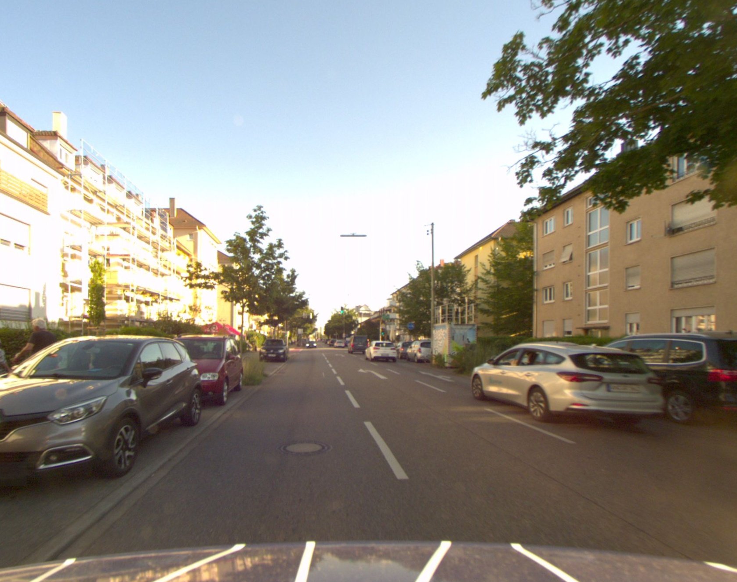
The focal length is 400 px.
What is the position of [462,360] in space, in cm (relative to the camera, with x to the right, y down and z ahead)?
(414, 328, 1908)

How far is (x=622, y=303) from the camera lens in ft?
88.4

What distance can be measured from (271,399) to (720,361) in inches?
360

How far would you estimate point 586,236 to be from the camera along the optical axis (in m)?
30.7

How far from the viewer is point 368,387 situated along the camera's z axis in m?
14.2

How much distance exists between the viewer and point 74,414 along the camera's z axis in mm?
3433

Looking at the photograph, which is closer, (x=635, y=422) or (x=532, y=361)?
(x=635, y=422)

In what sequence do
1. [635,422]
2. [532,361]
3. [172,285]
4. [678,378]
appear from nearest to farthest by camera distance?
[635,422], [678,378], [532,361], [172,285]

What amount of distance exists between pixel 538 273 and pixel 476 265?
13295 millimetres

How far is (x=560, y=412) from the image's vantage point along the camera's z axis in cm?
698

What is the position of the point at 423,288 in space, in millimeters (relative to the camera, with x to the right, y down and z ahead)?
(5419, -15, 44492)

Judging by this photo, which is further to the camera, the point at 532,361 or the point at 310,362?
the point at 310,362

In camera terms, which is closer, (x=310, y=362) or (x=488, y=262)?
(x=310, y=362)

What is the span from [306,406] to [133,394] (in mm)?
5295

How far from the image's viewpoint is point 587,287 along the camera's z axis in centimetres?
3023

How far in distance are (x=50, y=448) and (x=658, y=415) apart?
7745 millimetres

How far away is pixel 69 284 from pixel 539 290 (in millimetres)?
34293

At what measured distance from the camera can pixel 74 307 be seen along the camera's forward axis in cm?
2179

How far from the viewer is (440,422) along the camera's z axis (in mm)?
8153

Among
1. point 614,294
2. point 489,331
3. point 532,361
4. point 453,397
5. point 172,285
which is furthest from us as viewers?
point 489,331

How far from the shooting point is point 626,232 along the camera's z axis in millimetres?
27248

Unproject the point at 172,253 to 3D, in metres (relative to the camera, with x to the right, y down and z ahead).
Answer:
(-16.08, -3.09, 31.10)

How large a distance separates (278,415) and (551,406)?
17.1ft
